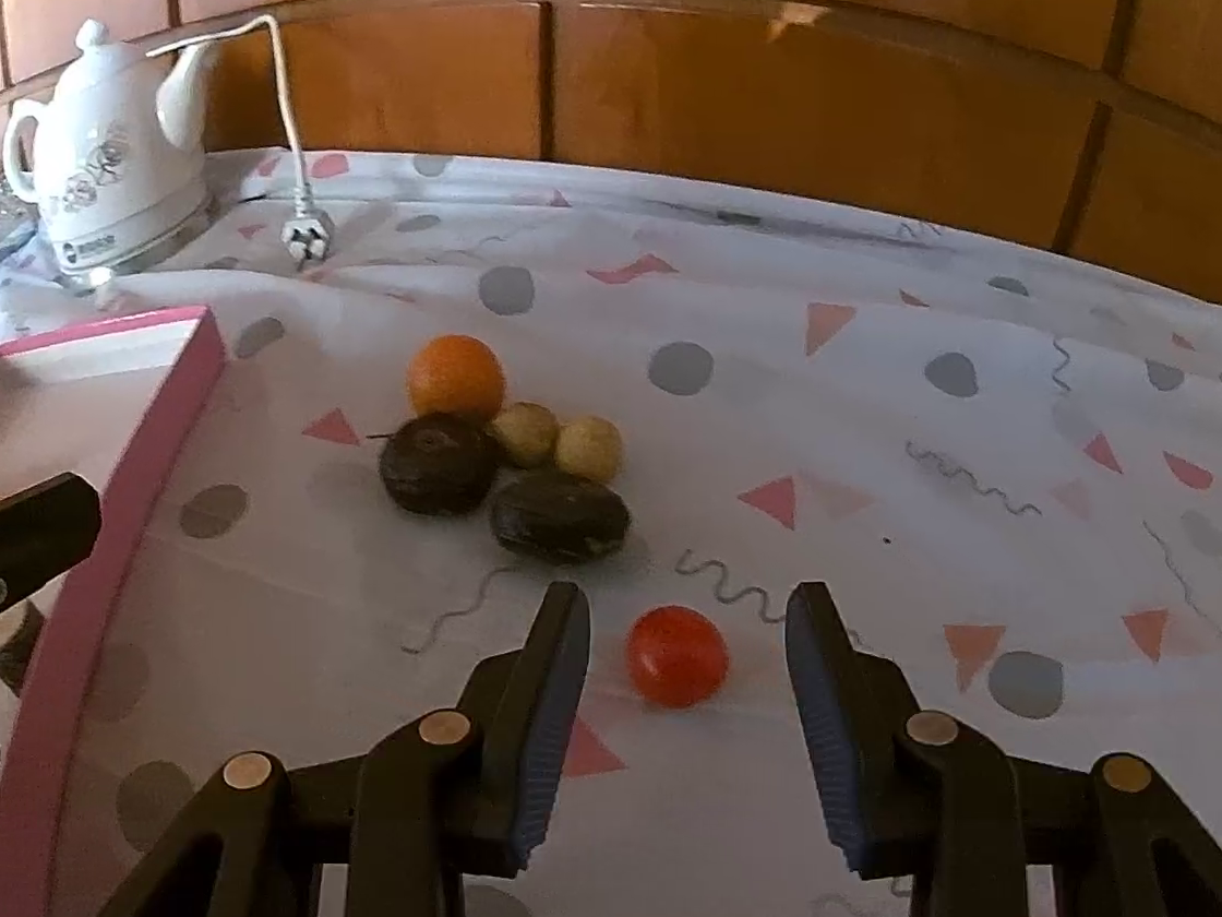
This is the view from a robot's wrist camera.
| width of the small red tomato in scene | 3.0 cm |
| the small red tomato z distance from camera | 17.7 cm |
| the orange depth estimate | 24.6 cm |
